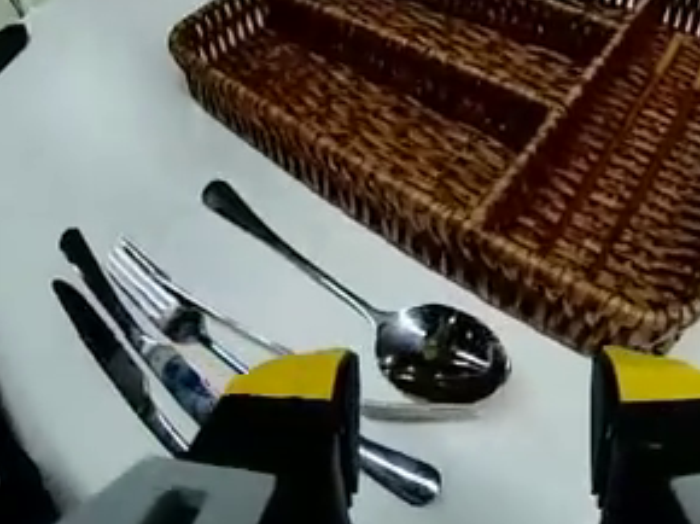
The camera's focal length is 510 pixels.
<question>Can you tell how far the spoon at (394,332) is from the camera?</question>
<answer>22.3 cm.</answer>
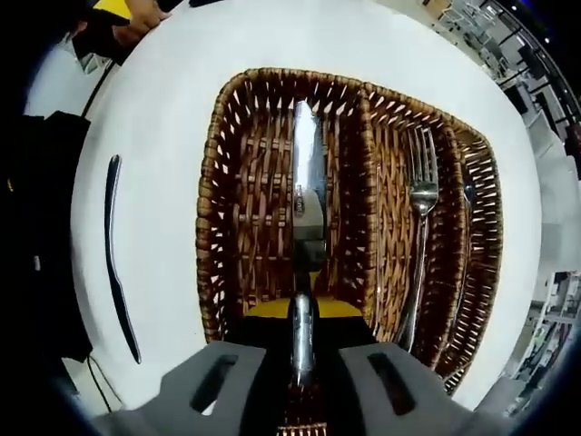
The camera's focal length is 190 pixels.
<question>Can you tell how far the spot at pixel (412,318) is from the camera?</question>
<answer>12.9 cm.</answer>
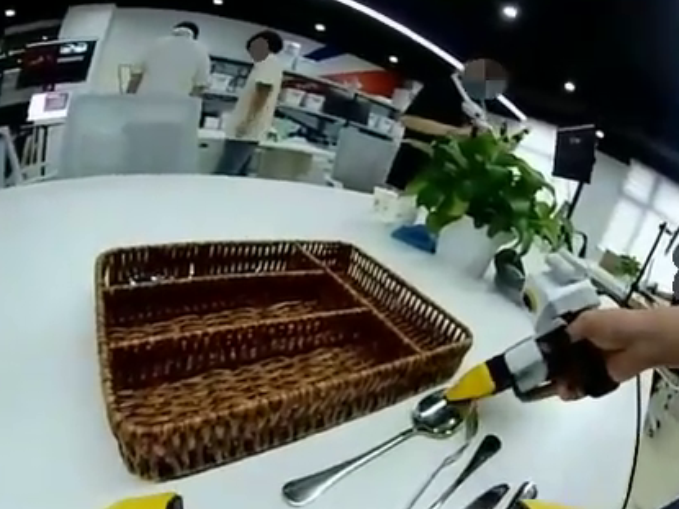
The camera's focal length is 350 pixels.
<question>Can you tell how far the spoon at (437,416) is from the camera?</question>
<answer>28.0 cm.</answer>
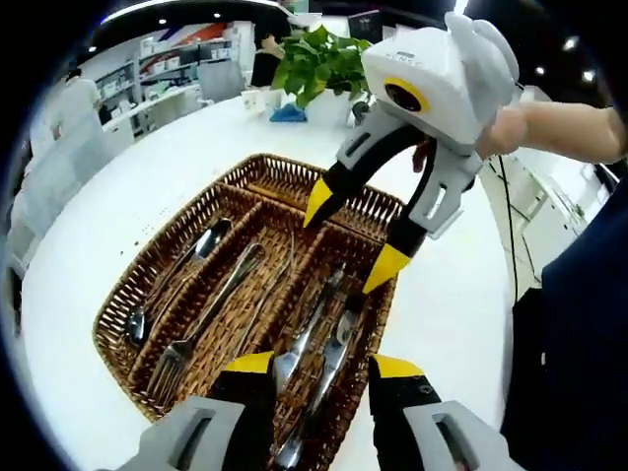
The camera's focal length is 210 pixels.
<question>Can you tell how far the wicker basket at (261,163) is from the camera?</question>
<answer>32.1 cm.</answer>
